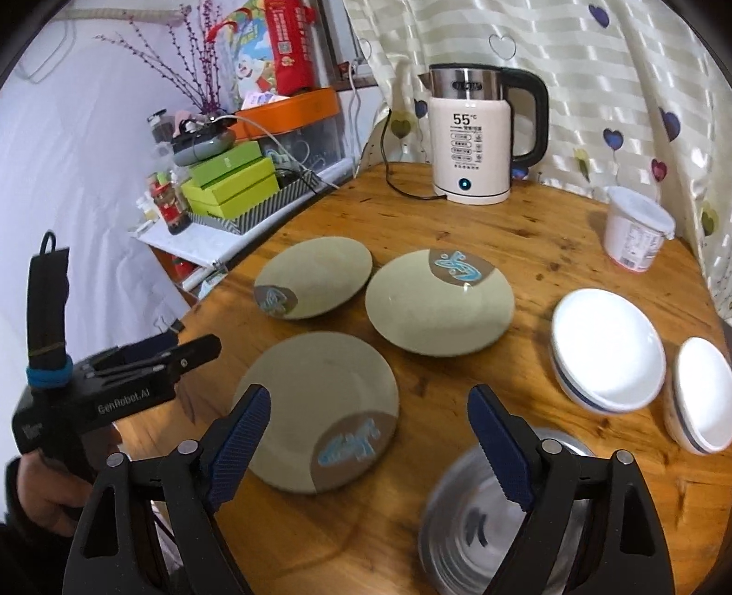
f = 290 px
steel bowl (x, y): [465, 519]
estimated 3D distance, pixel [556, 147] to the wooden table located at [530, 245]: 0.271m
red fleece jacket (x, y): no red fleece jacket visible
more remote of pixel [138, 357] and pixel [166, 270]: pixel [166, 270]
